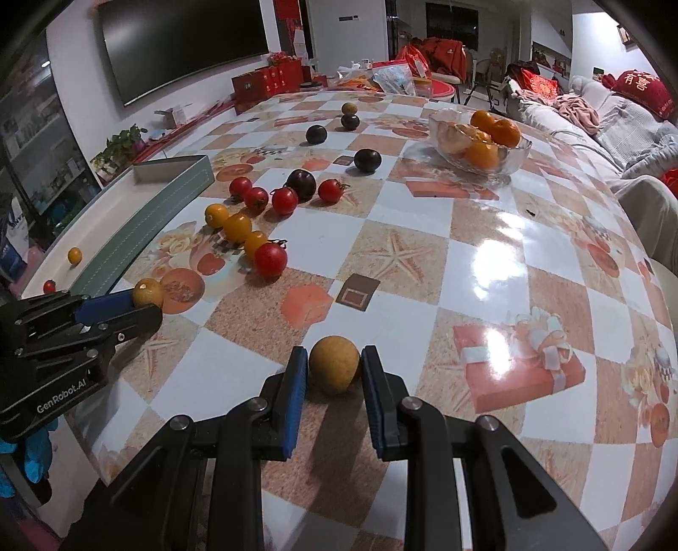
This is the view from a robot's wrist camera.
**What's the camera depth reading for the surface at (x=463, y=90) in centimetres?**
179.4 cm

**I'd like to know which is nearer the camera: the surface at (x=177, y=116) or the surface at (x=536, y=242).**
the surface at (x=536, y=242)

**How far is the surface at (x=256, y=134) from where the picture was taken in centimetres?**
35.2 cm

